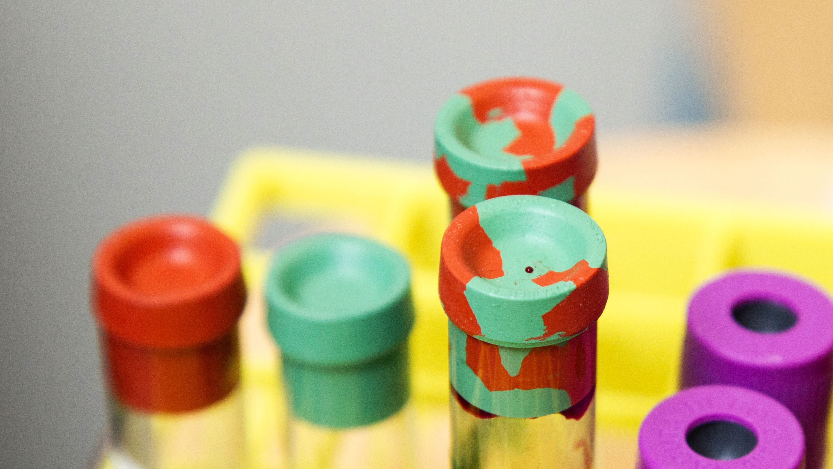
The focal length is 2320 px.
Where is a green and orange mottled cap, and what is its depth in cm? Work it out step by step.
Position in the image: (524, 271)
Endpoints: (438, 273), (607, 271)
Apparent size = √((607 - 438)² + (273 - 271)²) = 169 px
Actual size ≈ 1.7 cm
Distance from the camera = focal length · actual size / apparent size = 2320 · 1.7 / 169 = 23.3 cm
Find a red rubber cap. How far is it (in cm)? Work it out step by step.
Position in the image: (167, 314)
Endpoints: (162, 218), (172, 412)
Apparent size = √((172 - 162)² + (412 - 218)²) = 194 px
Actual size ≈ 2.3 cm
Distance from the camera = focal length · actual size / apparent size = 2320 · 2.3 / 194 = 27.5 cm
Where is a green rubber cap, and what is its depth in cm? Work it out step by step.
Position in the image: (342, 329)
Endpoints: (327, 233), (355, 424)
Apparent size = √((355 - 327)² + (424 - 233)²) = 193 px
Actual size ≈ 2.2 cm
Distance from the camera = focal length · actual size / apparent size = 2320 · 2.2 / 193 = 26.4 cm
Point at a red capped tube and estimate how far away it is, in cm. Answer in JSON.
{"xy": [174, 430], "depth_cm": 28.4}
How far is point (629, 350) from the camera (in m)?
0.310
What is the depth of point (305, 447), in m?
0.283
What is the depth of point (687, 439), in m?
0.250
